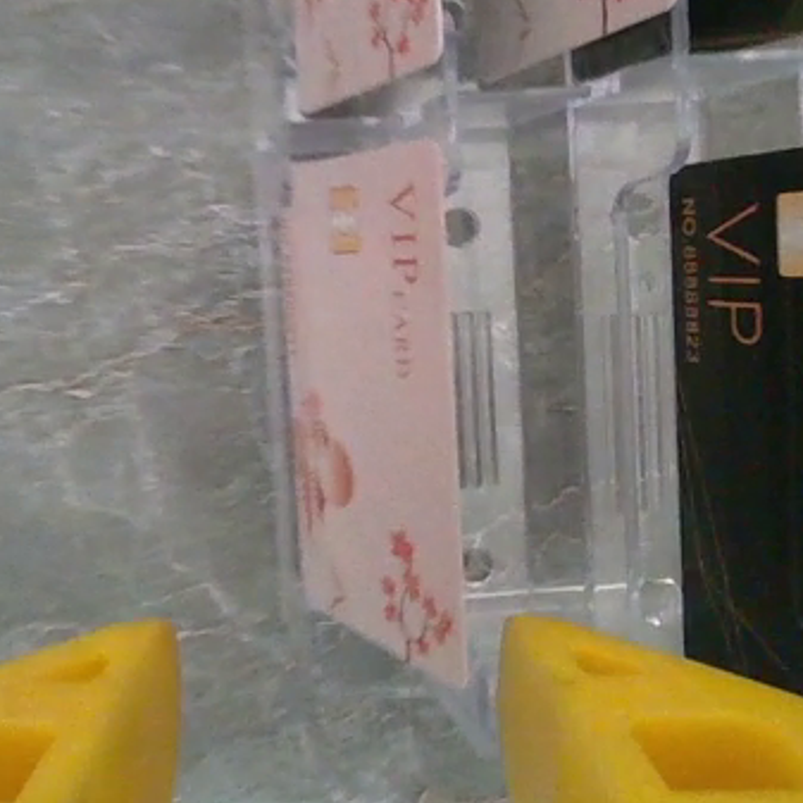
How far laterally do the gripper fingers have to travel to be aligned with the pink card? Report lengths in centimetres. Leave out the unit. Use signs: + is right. 0.6
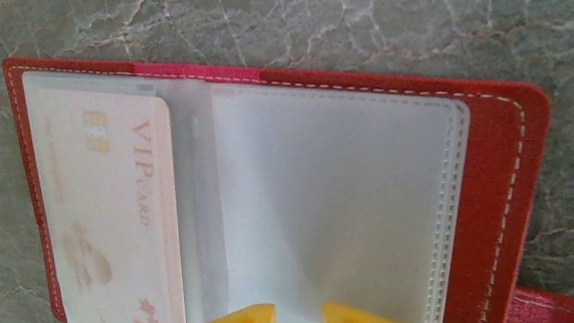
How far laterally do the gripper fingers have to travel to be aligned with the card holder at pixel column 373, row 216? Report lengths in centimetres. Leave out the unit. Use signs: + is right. 1.7
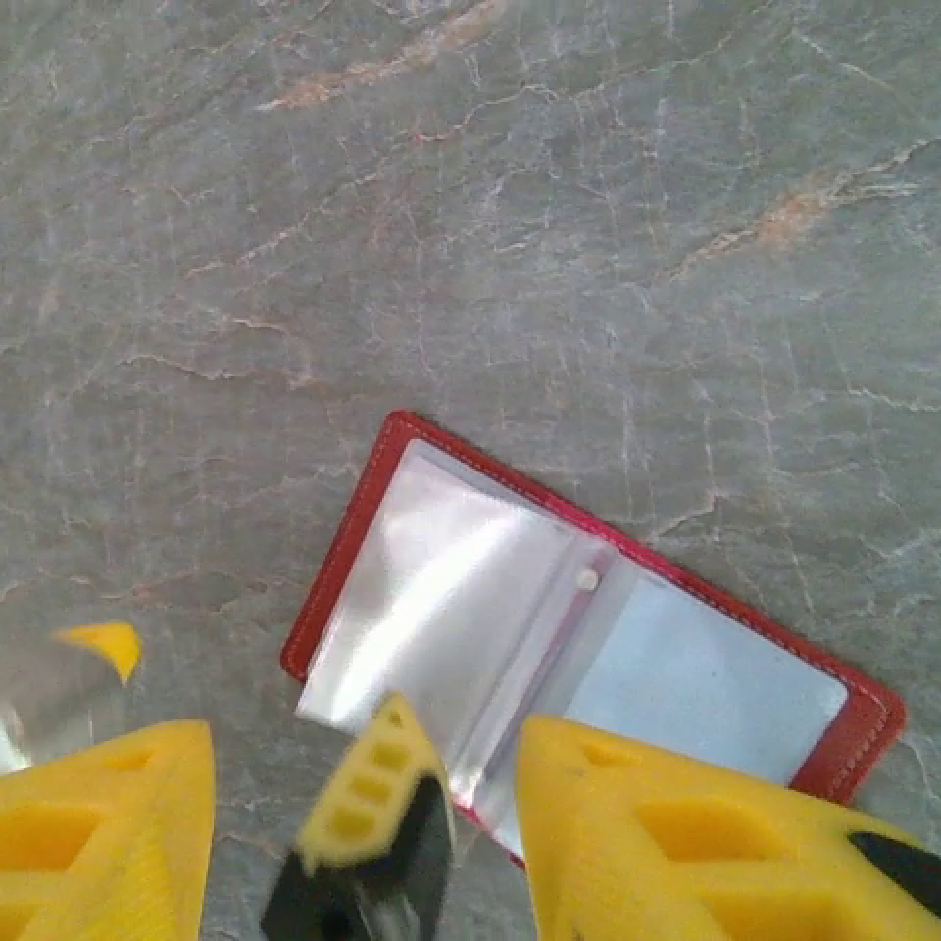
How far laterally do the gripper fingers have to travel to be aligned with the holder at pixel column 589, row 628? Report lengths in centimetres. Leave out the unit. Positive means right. 6.6
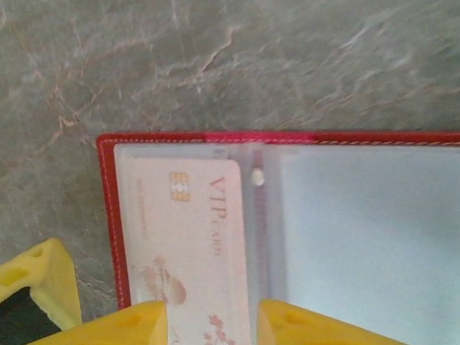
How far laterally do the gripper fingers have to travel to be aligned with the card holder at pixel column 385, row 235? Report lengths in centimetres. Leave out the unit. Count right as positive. 5.3
